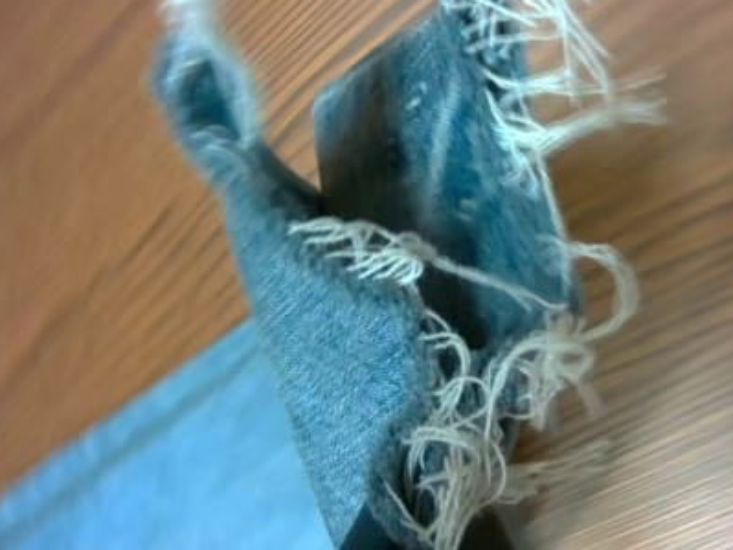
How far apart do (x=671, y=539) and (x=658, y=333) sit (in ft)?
0.324

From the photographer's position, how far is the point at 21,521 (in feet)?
1.410

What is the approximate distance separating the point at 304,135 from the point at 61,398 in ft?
0.778

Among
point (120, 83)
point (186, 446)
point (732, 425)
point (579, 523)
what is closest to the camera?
point (732, 425)

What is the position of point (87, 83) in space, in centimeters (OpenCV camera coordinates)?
(-14.3, -9.9, 32.6)

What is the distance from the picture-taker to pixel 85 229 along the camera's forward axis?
1.142ft

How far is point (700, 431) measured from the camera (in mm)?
240

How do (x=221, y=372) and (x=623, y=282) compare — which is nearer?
(x=623, y=282)

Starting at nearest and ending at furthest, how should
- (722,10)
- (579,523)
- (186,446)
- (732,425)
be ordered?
1. (722,10)
2. (732,425)
3. (579,523)
4. (186,446)

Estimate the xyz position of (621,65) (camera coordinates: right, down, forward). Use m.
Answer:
(0.099, -0.081, 0.224)

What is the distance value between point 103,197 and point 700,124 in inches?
11.63

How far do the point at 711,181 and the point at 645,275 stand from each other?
0.044 m

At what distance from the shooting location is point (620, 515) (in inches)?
10.31

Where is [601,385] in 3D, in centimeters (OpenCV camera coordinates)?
(10.4, 4.9, 25.3)

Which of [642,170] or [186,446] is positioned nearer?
[642,170]

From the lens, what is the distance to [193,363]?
13.37 inches

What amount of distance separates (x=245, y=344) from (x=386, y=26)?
173mm

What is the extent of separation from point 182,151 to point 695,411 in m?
0.270

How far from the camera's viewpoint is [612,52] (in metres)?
0.224

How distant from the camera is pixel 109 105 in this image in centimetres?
32.3

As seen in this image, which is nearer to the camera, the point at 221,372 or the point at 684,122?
the point at 684,122

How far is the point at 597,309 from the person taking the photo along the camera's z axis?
9.72 inches

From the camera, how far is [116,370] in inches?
14.29
